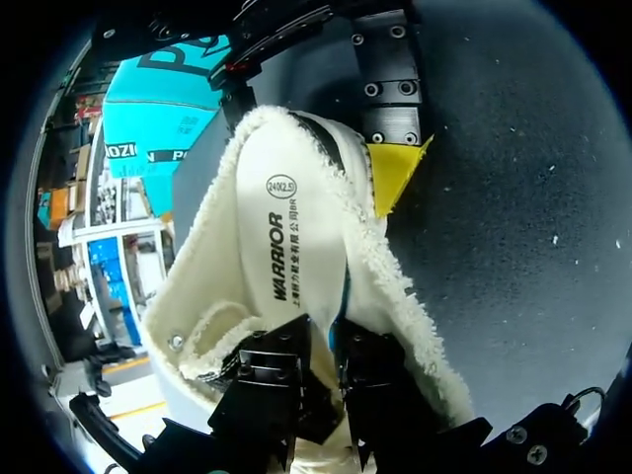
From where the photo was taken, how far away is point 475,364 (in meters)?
0.069

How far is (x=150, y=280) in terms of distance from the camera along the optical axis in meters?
1.555

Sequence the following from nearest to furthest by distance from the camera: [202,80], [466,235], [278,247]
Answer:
[466,235] → [278,247] → [202,80]

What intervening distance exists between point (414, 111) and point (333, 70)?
3.18 inches

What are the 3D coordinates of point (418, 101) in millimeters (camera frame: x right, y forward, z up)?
(31, 49, 44)

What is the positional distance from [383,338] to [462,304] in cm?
3.9

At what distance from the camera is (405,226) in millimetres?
88

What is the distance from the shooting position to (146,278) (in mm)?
1519

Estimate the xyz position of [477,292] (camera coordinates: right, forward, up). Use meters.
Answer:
(0.068, 0.070, -0.022)

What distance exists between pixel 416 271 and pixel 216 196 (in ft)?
0.326

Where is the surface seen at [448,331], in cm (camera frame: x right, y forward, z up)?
(6.0, 7.8, -4.2)

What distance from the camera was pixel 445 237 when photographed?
0.253 feet

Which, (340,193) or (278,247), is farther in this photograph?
(278,247)

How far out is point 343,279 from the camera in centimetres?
9.1

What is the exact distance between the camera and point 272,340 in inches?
3.17

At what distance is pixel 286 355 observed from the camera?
72mm

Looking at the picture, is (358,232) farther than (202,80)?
No

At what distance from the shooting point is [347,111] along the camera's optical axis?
9.7 cm

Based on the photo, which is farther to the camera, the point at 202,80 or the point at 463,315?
the point at 202,80

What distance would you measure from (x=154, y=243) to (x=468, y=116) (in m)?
2.275

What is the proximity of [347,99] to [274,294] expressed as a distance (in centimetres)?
11.3

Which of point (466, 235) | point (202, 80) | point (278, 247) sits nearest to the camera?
point (466, 235)
